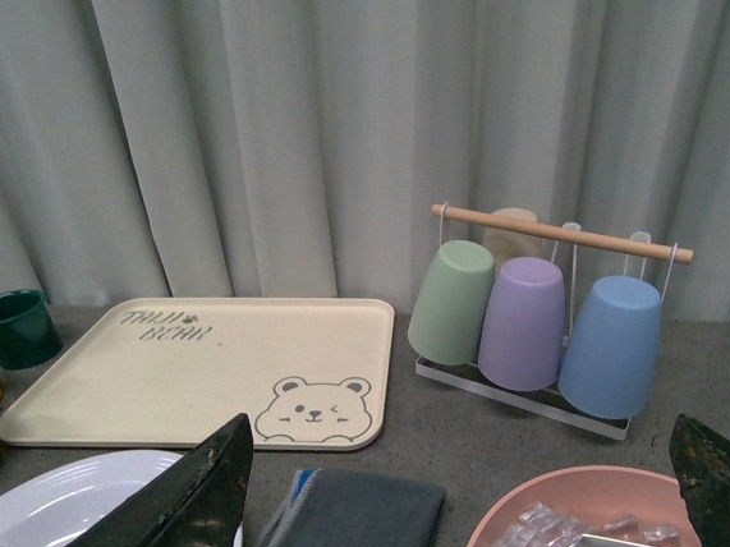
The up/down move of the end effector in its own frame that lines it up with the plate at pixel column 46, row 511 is ten inches down.
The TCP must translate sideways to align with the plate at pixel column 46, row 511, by twelve inches to the left.
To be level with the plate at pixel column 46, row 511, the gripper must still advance seven inches.
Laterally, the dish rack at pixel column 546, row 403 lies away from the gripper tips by five inches to the right.
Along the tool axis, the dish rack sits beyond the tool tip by twelve inches.
